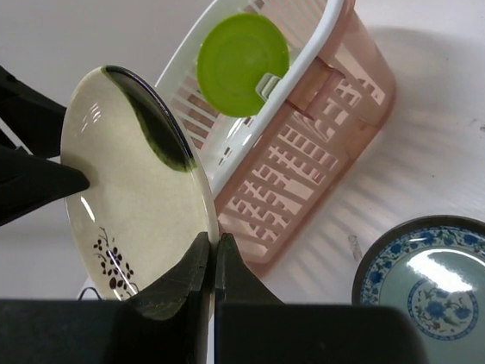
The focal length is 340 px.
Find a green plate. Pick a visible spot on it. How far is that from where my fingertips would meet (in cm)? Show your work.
Where the fingertips would meet: at (216, 239), depth ≈ 14.9 cm
Green plate: at (244, 47), depth ≈ 49.8 cm
Ahead = object depth − fingertip depth = 49.8 − 14.9 = 34.9 cm
Right of the fingertips ≈ 2.7 cm
Down from the fingertips ≈ -23.8 cm
Straight-line distance = √(ahead² + right² + down²) = √(34.9² + 2.7² + (-23.8)²) = 42.3 cm
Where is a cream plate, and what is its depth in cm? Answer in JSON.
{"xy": [146, 204], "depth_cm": 19.4}
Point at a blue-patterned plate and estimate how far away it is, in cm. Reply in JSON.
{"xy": [432, 267], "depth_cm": 30.2}
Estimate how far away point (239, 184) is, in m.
0.327
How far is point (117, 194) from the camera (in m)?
0.212
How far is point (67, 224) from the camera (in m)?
0.831
